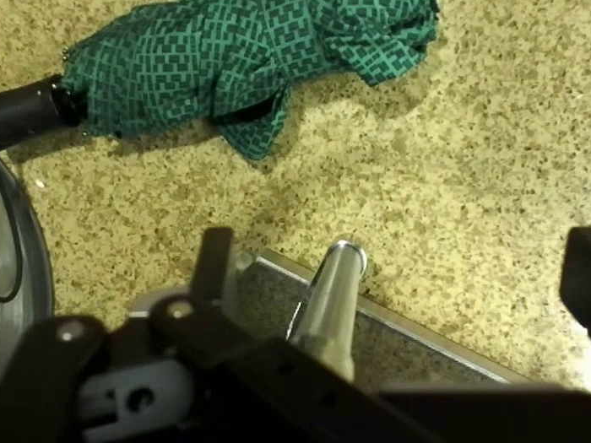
The green umbrella at [183, 62] — depth?
A) 124 millimeters
B) 516 millimeters
C) 199 millimeters
D) 321 millimeters
D)
Looking at this photo, is the spot at [35, 70] or the spot at [396, 402] farther from where the picture was taken?
A) the spot at [35, 70]
B) the spot at [396, 402]
A)
Distance of the handle at [18, 111] from the lens?
A) 359 millimeters
B) 216 millimeters
A)
Find the depth of the spot at [73, 14].
A) 255 millimeters
B) 386 millimeters
B)
Q: distance between the green umbrella at [183, 62] and the handle at [18, 111]?
A) 72 millimeters
B) 112 millimeters
B)
Report the depth value at the spot at [310, 16].
A) 642 millimeters
B) 310 millimeters
B)
Which sits closer to the camera, the spot at [426, 85] or the spot at [195, 348], in this frame?
A) the spot at [426, 85]
B) the spot at [195, 348]
B)
Check whether the distance from the camera to the spot at [230, 137] is below 220 millimeters.
A) Yes
B) No
B)
